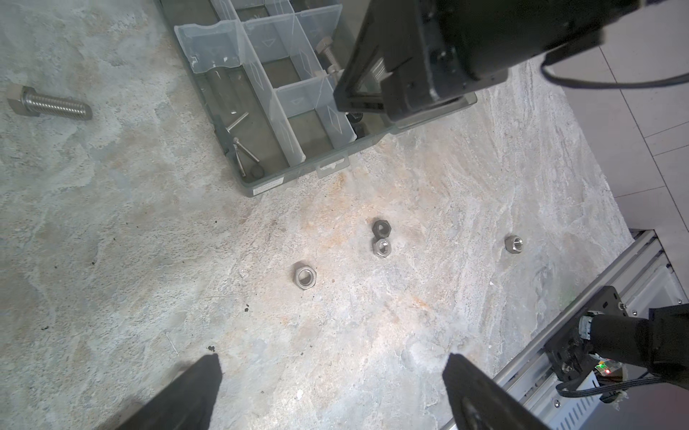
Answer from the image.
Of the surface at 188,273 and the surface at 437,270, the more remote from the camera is the surface at 437,270.
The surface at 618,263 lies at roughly 46.2 cm from the camera.
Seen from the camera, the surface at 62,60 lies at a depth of 24.3 cm.
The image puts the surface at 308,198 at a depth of 29.8 cm.
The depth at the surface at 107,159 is 24.0 cm.
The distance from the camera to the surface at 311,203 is 29.8 cm.
